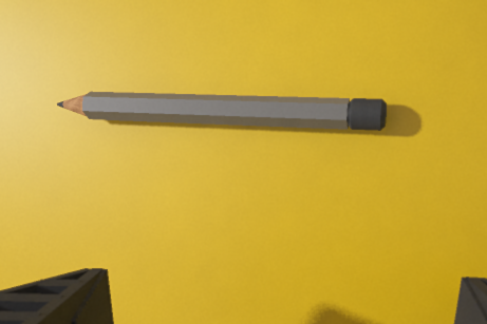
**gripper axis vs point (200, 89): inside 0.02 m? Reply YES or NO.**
NO

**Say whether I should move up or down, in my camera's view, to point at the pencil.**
Up

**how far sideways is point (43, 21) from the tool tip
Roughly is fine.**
Left 0.07 m

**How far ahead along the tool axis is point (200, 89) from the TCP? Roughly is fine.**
Approx. 0.05 m

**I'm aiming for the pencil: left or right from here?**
Left

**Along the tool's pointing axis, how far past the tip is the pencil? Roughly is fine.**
Approx. 0.03 m

